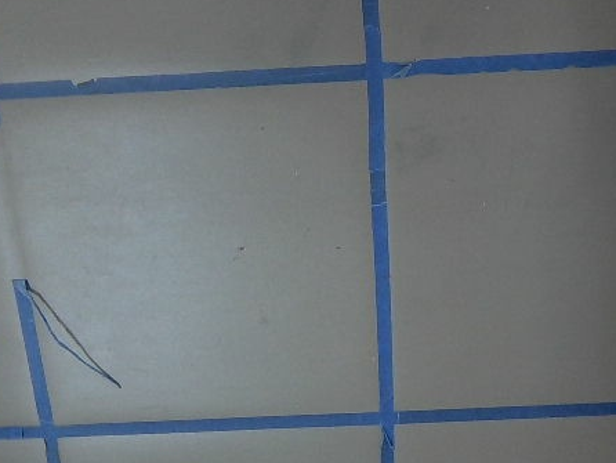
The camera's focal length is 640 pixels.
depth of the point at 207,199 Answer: Close to 433 mm.
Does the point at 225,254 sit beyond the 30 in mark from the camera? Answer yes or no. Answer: No
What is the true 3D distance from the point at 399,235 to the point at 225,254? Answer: Roughly 118 mm.
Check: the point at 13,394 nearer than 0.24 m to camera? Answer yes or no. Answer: No
